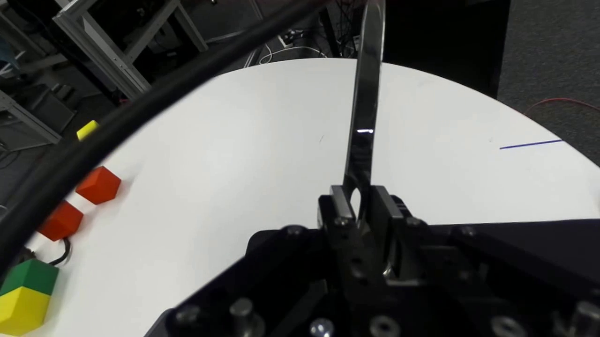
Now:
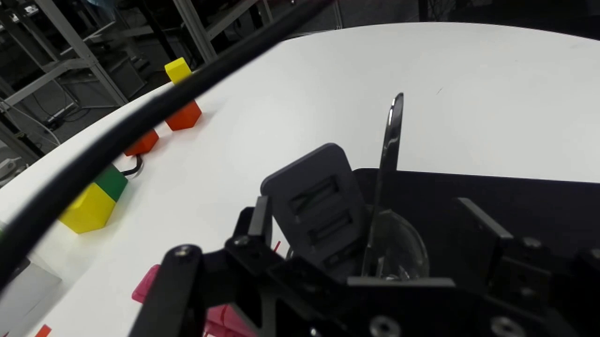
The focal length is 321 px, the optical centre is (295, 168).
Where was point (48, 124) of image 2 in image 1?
out of view
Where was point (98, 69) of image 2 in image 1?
[17, 110]
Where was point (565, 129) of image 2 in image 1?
[410, 173]
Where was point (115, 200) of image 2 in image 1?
[49, 294]
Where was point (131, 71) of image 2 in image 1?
[55, 103]
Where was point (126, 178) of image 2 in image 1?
[56, 266]
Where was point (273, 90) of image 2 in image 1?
[185, 148]
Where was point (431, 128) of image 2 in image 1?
[315, 181]
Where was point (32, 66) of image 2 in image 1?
out of view
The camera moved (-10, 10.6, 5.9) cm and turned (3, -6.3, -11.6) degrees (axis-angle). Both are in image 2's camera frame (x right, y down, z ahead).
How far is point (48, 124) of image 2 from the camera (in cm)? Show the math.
Same point in image 1: out of view, so can't triangulate
Estimated depth ≈ 276.2 cm
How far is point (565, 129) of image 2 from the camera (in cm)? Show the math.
Same point in image 1: (410, 173)
Lens distortion: small
Corrected for the turn = (410, 173) rotated by (-3, 6.3, 11.6) degrees = (447, 218)
Parallax in x = 447 - 565 = -118 px
Pixels from centre = 447 - 295 = 152 px
Depth = (focal length * move right - pixels from centre * move ahead) / parallax = (321 * (-10) - 152 * 5.9) / (-118) = (-3210 - 896.8) / (-118) = -4106.8 / (-118) = 34.8 cm
